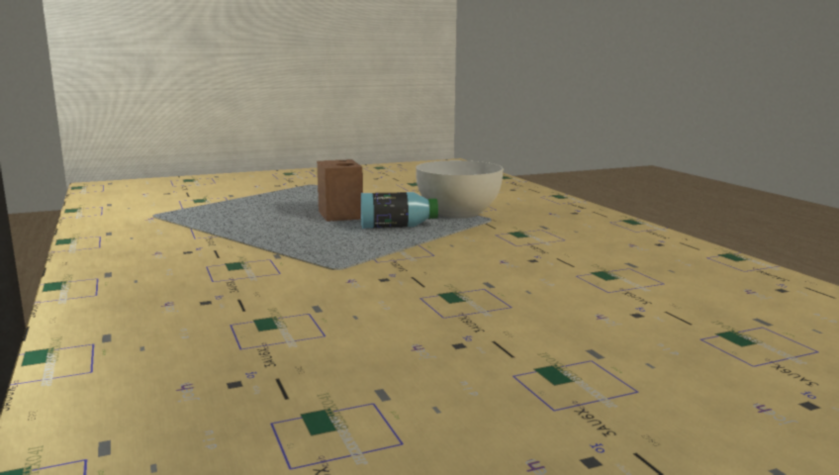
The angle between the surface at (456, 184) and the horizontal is 86°.
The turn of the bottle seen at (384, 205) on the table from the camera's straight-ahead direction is 83°.
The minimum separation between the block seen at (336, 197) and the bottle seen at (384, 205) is 2.6 cm.
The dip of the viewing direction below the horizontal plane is 15°.
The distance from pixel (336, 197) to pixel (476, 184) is 20.6 cm.
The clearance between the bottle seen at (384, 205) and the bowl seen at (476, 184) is 1.4 cm.
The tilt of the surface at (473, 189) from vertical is 9°.
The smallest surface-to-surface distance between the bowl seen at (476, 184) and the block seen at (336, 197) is 8.4 cm.
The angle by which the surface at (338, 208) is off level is 90°.
